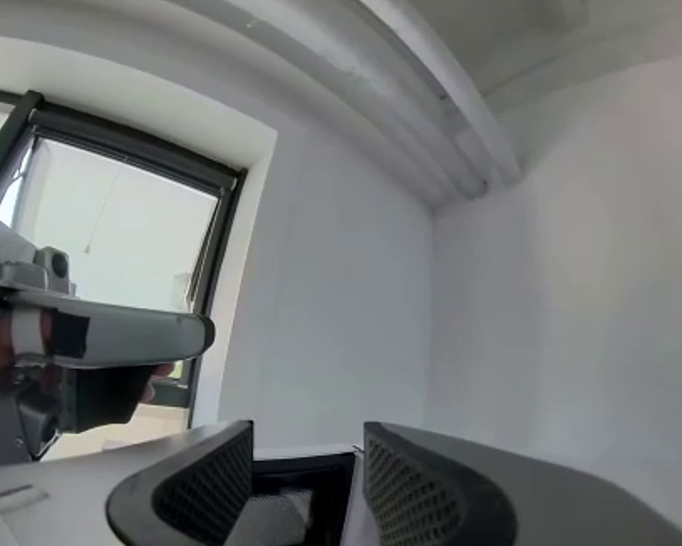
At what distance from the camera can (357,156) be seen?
1.113 metres

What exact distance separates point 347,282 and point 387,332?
300 mm

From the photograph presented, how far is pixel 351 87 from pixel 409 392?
1287 mm

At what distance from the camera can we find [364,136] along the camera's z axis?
1.070 metres

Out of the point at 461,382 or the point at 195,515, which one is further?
the point at 461,382

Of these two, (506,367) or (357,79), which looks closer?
(357,79)

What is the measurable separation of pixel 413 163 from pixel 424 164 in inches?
2.30

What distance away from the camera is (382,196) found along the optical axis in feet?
3.876

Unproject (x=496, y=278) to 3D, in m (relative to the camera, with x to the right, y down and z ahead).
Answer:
(0.722, 0.014, 1.102)

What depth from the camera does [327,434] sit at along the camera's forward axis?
74.8 cm

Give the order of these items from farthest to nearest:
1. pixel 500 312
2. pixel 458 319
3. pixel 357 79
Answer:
pixel 458 319
pixel 500 312
pixel 357 79

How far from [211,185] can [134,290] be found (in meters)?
0.516

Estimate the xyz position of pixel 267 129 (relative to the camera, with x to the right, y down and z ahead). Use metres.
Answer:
(-0.231, -0.482, 0.769)

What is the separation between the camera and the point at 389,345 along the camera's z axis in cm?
103.5

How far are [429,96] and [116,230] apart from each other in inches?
84.35

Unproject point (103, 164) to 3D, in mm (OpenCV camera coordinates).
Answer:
(-865, -441, 676)

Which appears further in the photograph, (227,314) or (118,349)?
(227,314)

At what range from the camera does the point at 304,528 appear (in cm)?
26.7

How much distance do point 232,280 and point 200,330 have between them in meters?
0.611

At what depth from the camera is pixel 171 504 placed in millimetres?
38

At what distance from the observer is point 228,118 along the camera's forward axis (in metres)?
0.713

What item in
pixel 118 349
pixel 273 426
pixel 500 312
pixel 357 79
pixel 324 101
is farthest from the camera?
pixel 500 312

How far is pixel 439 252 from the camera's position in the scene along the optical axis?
1.390 metres
